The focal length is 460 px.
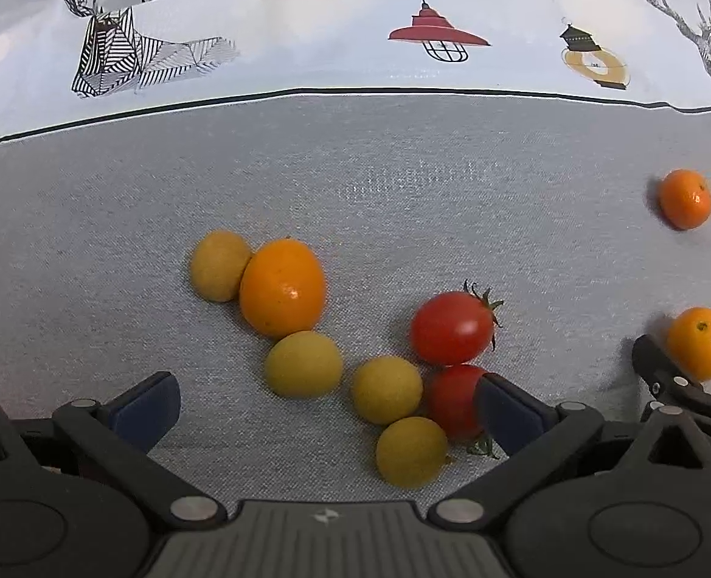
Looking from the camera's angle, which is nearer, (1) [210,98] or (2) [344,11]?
(1) [210,98]

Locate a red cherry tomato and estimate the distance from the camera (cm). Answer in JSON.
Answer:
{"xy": [455, 401], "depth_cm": 16.3}

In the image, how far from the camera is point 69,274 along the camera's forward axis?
0.195 meters

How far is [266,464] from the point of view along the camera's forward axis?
165 millimetres

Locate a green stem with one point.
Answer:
[491,304]

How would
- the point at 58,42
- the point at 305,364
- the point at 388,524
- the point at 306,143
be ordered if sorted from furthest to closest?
the point at 58,42 → the point at 306,143 → the point at 305,364 → the point at 388,524

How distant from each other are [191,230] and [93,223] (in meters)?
0.058

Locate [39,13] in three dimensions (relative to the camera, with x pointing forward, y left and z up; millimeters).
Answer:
(283, 289, 252)

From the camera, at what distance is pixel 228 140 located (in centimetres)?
24.2

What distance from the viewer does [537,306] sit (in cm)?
20.5

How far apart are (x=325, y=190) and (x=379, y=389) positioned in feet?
0.362

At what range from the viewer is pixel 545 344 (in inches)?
7.70

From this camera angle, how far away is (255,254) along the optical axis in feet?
0.608

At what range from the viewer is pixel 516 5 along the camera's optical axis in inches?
12.90

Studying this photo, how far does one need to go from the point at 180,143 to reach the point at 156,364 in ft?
0.436

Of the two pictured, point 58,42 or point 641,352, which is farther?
point 58,42

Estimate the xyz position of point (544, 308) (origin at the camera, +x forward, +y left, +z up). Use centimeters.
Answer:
(20.5, -9.1, -1.0)

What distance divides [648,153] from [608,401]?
195mm

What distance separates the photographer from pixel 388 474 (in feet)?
0.511
